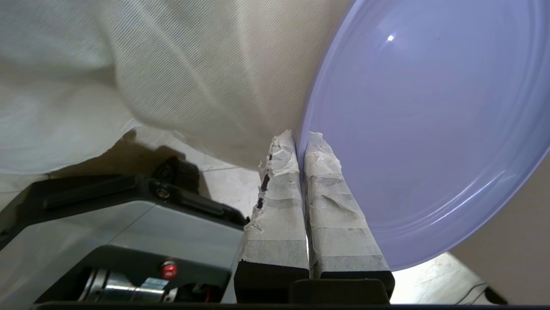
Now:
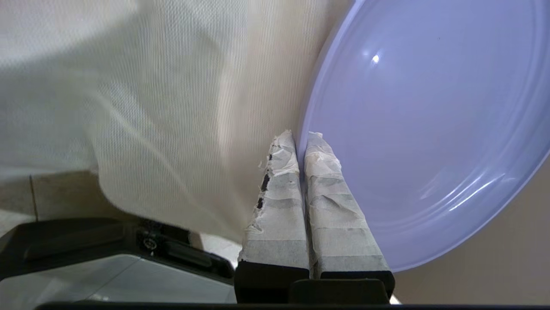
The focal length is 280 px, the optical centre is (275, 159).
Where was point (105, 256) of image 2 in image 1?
[121, 203]
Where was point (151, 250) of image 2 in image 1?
[164, 199]
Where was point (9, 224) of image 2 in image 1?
[23, 183]
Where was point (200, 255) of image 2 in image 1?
[212, 204]
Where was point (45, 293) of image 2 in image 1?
[69, 238]
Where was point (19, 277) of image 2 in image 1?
[43, 224]
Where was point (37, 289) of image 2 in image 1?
[60, 235]
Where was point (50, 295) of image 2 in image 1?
[74, 240]
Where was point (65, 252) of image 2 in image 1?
[83, 201]
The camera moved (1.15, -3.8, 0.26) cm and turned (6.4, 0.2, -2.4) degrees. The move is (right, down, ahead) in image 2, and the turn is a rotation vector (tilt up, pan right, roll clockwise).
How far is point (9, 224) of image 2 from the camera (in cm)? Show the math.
Match in image 1: (23, 183)
Lens distortion: small
Corrected for the turn = (23, 183) rotated by (-6.4, -0.2, 2.4) degrees = (16, 204)
Parallax in y = 204 - 224 = -20 px
Pixels from centre = 204 - 159 = 45 px
Depth = (focal length * move down - pixels from centre * move ahead) / parallax = (280 * (-3.8) - 45 * 0.26) / (-20) = (-1064 - 11.7) / (-20) = -1075.7 / (-20) = 53.8 cm
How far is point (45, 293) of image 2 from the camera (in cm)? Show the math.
Match in image 1: (69, 238)
Lens distortion: small
Corrected for the turn = (69, 238) rotated by (-6.4, -0.2, 2.4) degrees = (56, 264)
Parallax in y = 264 - 293 = -29 px
Pixels from centre = 264 - 159 = 105 px
Depth = (focal length * move down - pixels from centre * move ahead) / parallax = (280 * (-3.8) - 105 * 0.26) / (-29) = (-1064 - 27.3) / (-29) = -1091.3 / (-29) = 37.6 cm
